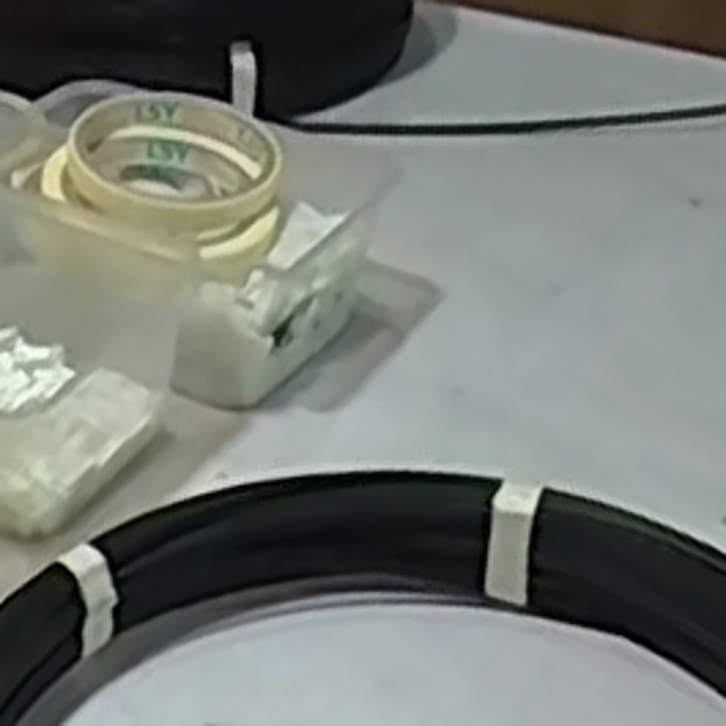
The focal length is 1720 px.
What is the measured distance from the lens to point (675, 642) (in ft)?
1.814

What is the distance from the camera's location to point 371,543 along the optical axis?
22.67 inches

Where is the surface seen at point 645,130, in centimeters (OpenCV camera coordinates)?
(14.5, -12.1, 91.4)

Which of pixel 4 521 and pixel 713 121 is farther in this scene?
pixel 713 121

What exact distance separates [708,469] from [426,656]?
0.533 ft

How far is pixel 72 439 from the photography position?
0.624 m

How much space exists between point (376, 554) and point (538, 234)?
0.275 meters

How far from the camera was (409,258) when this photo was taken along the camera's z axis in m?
0.777

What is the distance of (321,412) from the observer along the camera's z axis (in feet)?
2.253

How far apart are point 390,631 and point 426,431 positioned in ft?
0.426

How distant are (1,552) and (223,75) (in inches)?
13.97

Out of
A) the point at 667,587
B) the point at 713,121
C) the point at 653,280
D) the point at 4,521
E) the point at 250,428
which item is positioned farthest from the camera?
the point at 713,121

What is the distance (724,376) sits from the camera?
72.1cm

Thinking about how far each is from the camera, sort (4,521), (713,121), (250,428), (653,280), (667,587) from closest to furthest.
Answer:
(667,587)
(4,521)
(250,428)
(653,280)
(713,121)

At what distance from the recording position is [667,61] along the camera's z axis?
3.259 ft

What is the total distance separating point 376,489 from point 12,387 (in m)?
0.169

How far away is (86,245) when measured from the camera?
2.170 feet

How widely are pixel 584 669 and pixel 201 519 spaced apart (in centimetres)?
13.1

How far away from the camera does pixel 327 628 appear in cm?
57.1

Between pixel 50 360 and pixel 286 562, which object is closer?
pixel 286 562

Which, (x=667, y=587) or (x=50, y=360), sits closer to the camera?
(x=667, y=587)

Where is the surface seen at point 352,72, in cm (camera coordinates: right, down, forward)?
(-0.7, -16.9, 100.5)

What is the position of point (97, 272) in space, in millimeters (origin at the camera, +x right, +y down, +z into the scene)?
(-104, -35, 666)
